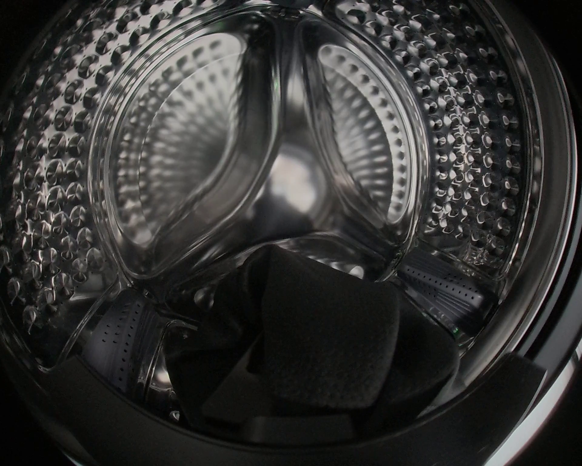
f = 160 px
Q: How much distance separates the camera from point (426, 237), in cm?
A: 22.3 centimetres
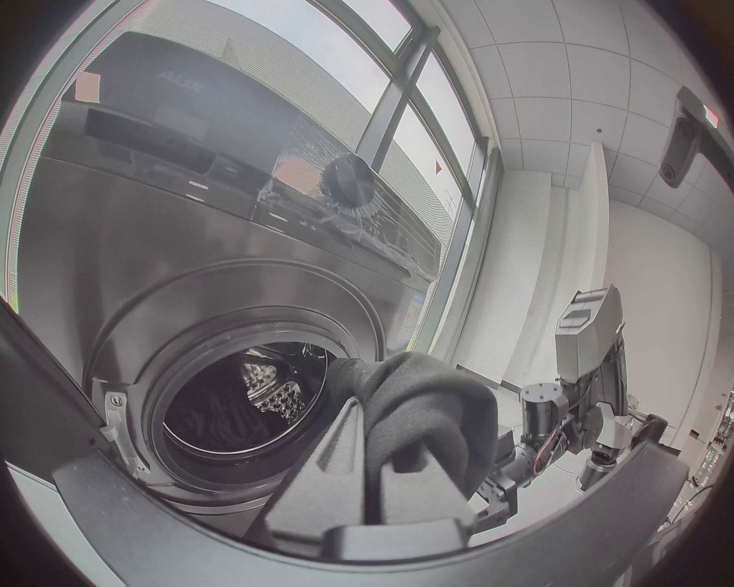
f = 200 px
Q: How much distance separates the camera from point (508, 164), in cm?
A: 202.9 centimetres
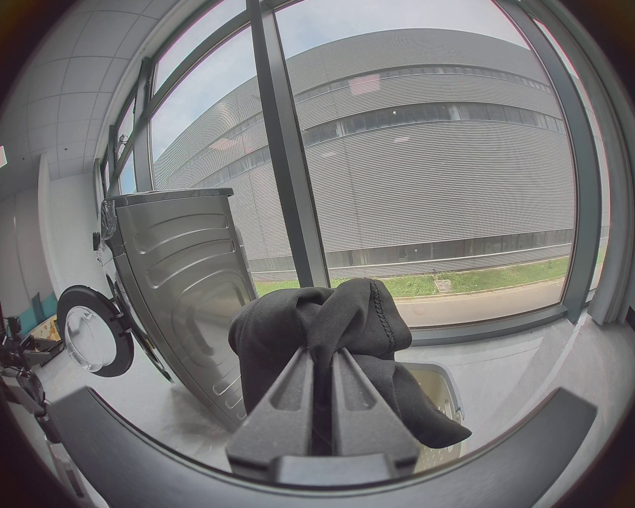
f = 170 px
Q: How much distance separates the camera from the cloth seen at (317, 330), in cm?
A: 7.8 centimetres
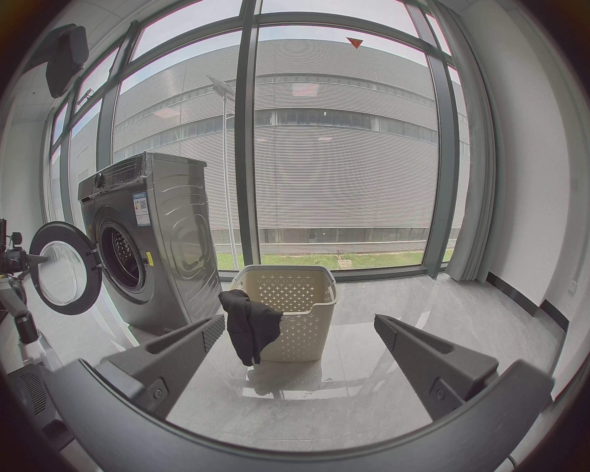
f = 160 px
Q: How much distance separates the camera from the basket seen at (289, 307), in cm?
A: 74.7 centimetres
